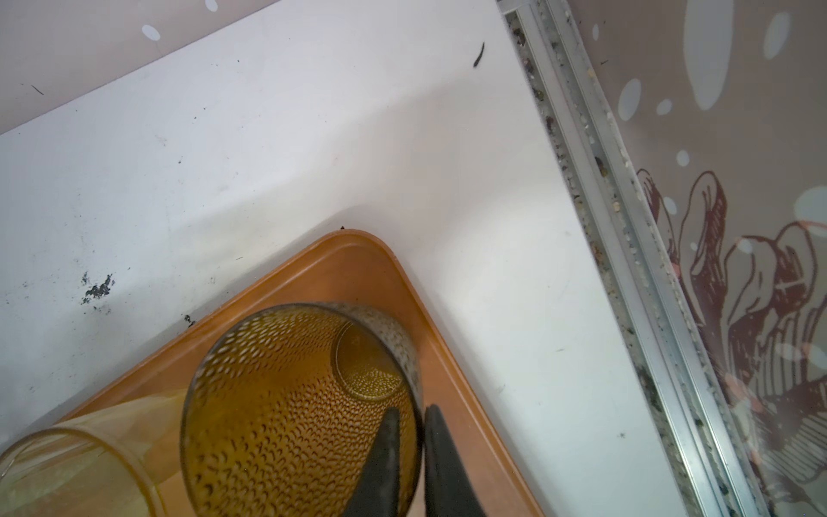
Q: Sideways adjustment for the orange-brown tray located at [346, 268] (inches)?
A: Just about 1.6 inches to the left.
Q: Moving forward 7 inches along where it's aimed, does the hand stay short of the orange-brown tray? (yes/no)
A: no
